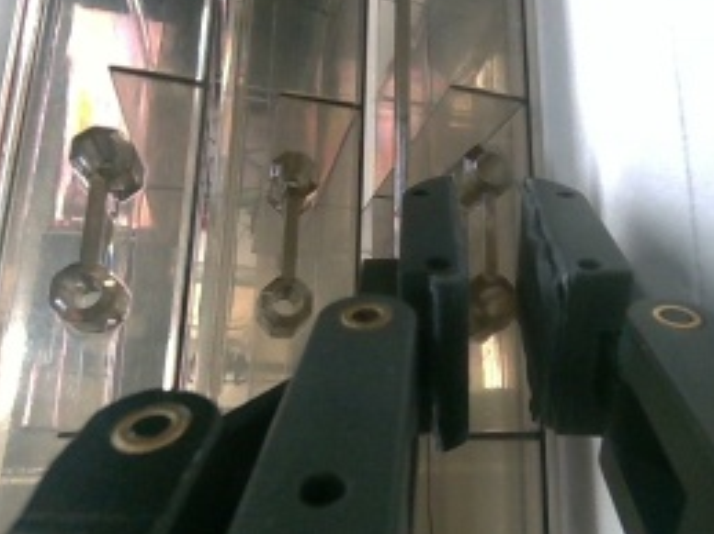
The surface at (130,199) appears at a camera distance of 11.8 cm.
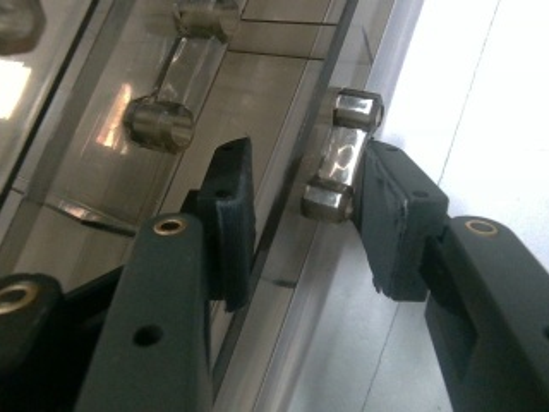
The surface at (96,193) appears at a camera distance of 7.4 cm.
